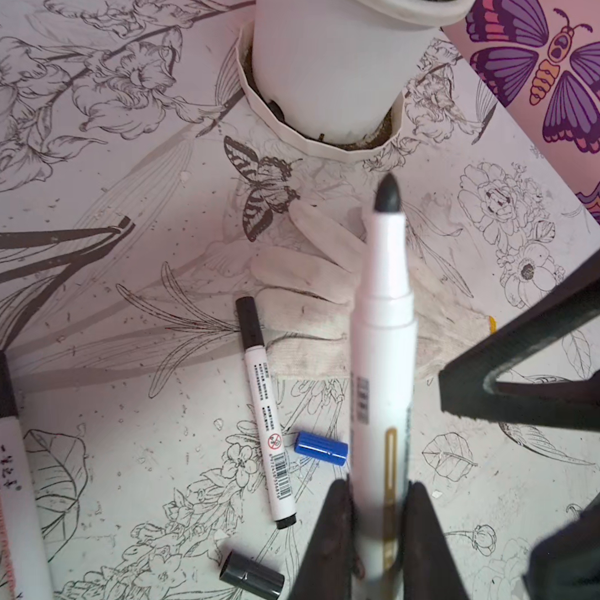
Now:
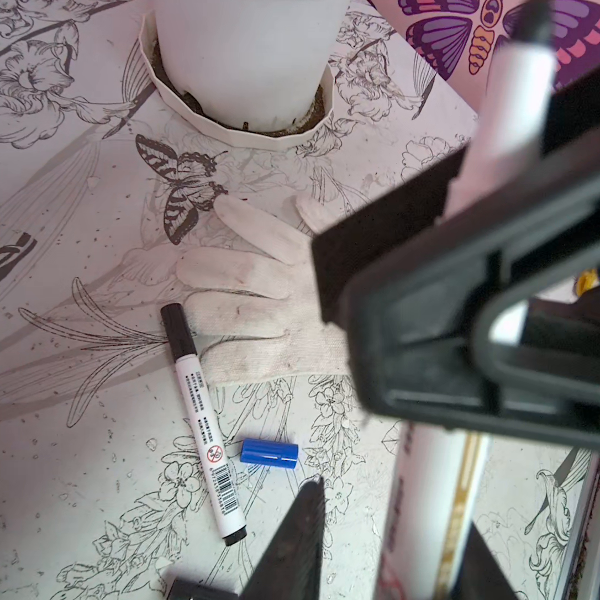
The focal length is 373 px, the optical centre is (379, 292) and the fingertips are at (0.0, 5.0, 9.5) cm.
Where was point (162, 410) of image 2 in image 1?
[230, 393]
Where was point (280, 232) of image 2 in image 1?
[344, 240]
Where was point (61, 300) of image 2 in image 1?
[151, 281]
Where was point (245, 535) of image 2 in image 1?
[294, 522]
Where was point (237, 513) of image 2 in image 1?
[290, 500]
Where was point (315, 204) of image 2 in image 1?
[377, 217]
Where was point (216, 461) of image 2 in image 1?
[275, 448]
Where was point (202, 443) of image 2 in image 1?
[264, 429]
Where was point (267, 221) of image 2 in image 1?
[333, 229]
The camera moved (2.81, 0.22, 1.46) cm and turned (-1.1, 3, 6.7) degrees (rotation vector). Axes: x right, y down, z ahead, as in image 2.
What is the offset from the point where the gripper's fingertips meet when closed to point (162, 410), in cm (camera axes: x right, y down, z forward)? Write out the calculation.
Same point in image 1: (230, 393)
Lens distortion: small
Corrected for the turn = (230, 393) rotated by (1.1, -3, -6.7) degrees = (221, 406)
Disparity in x = 221 - 162 = 59 px
Pixels from centre = 221 - 379 = -158 px
Depth = (focal length * move right - pixels from centre * move ahead) / disparity = (373 * 2.81 - (-158) * 1.46) / 59 = (1048.13 - (-230.68)) / 59 = 1278.81 / 59 = 21.7 cm
Right of the camera: about -12.6 cm
Down from the camera: about 6.4 cm
Offset = (right, down, depth) - fingertips = (-12.6, 6.4, 21.7) - (0.0, 5.0, 9.5) = (-12.6, 1.4, 12.2) cm
Would the fingertips close on that exact spot? no
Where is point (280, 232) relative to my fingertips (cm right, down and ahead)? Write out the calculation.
Same point in image 1: (344, 240)
Lens distortion: small
Corrected for the turn = (344, 240) rotated by (1.1, -3, -6.7) degrees = (318, 238)
Disparity in x = 318 - 280 = 38 px
Pixels from centre = 318 - 379 = -61 px
Depth = (focal length * move right - pixels from centre * move ahead) / disparity = (373 * 2.81 - (-61) * 1.46) / 38 = (1048.13 - (-89.06)) / 38 = 1137.19 / 38 = 29.9 cm
Right of the camera: about -7.9 cm
Down from the camera: about -4.5 cm
Offset = (right, down, depth) - fingertips = (-7.9, -4.5, 29.9) - (0.0, 5.0, 9.5) = (-7.9, -9.5, 20.4) cm
Would the fingertips close on that exact spot? no
